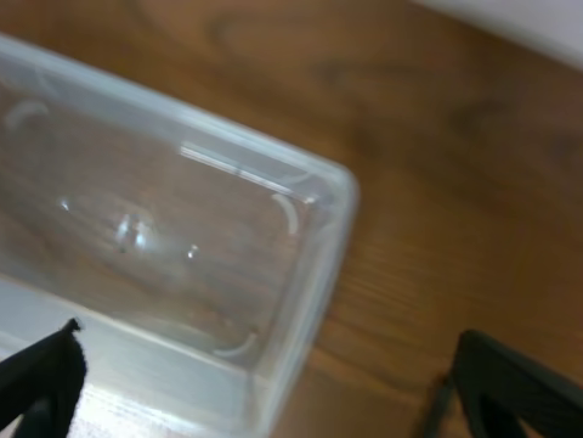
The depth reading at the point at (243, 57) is 35.3 cm.
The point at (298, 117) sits 35.4 cm from the camera.
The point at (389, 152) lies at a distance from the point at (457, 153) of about 6.2 cm.
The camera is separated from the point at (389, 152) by 35.8 cm.
